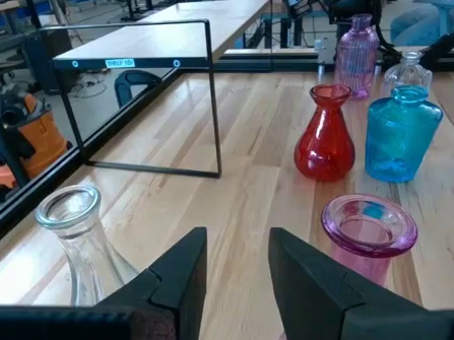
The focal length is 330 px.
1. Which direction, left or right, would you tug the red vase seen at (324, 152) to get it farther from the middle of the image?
right
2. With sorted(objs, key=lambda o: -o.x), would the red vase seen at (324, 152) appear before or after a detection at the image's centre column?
before
